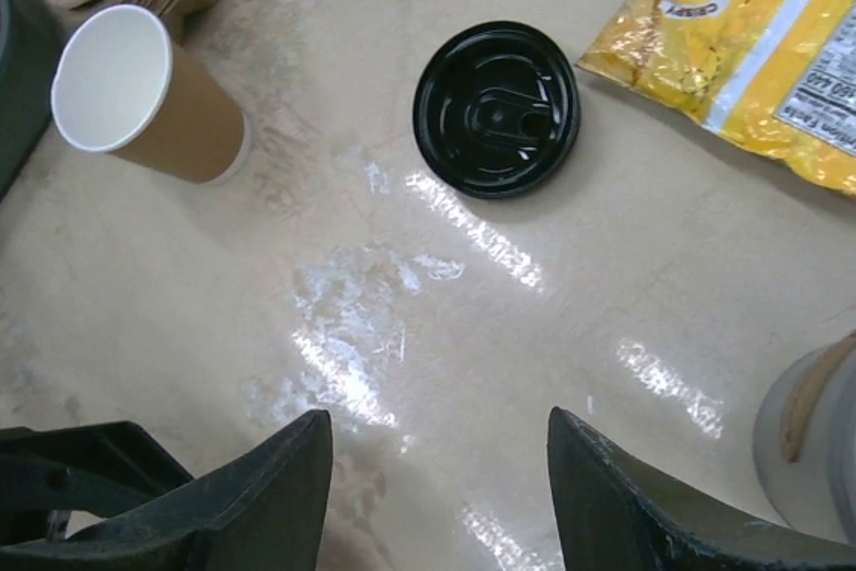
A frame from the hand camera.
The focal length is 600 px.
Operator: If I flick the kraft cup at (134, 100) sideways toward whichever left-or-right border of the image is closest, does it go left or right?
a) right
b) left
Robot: b
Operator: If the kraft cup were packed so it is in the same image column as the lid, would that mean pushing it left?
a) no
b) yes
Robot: a
